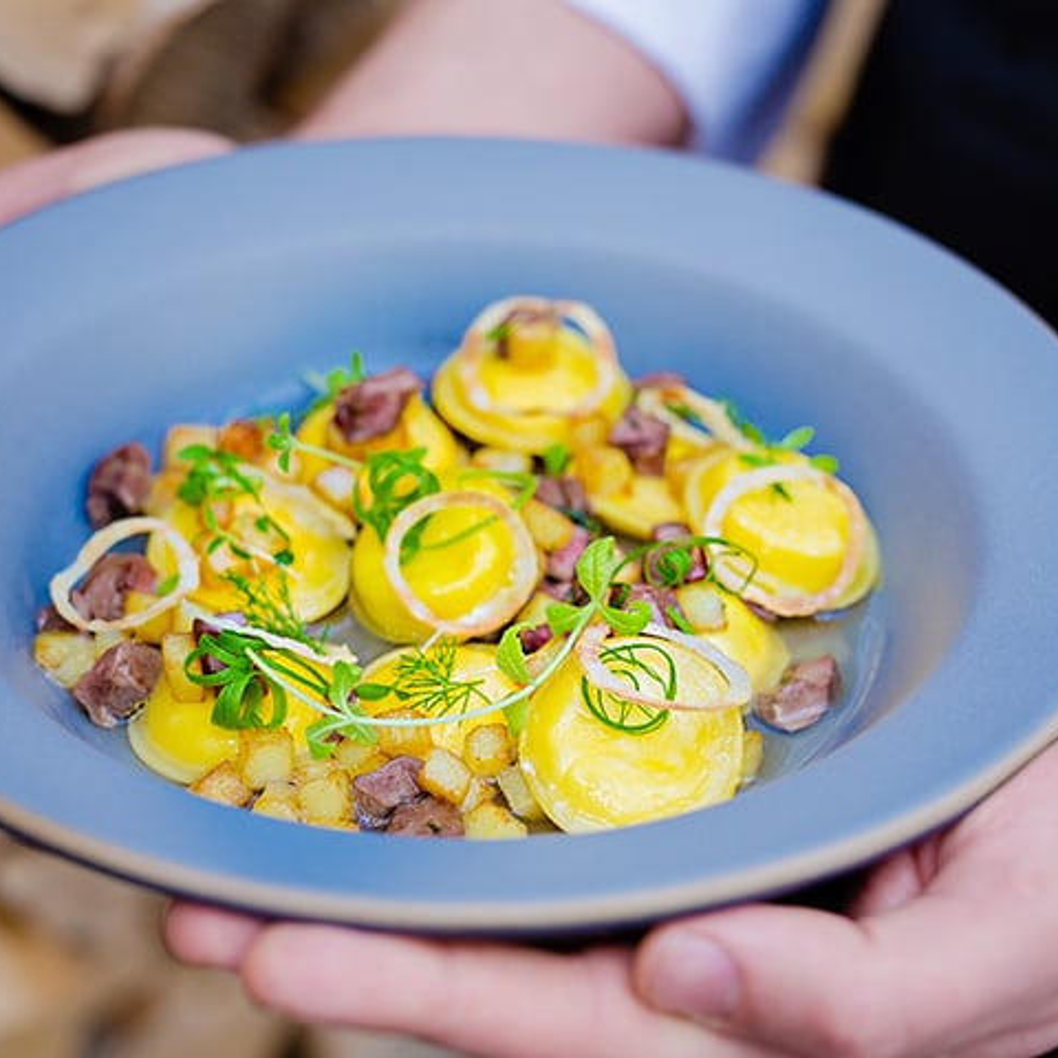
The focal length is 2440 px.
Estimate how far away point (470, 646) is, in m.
0.507
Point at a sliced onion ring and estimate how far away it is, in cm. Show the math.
Pixel: (653, 699)
Endpoints: (578, 655), (752, 686)
Span in the image = sqrt((752 - 578)^2 + (686 - 655)^2) = 177 px
True span ≈ 3.4 cm
Depth = focal length * true span / span in the image = 2440 * 3.4 / 177 = 46.9 cm
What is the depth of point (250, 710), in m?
0.483
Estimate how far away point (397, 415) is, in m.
0.546
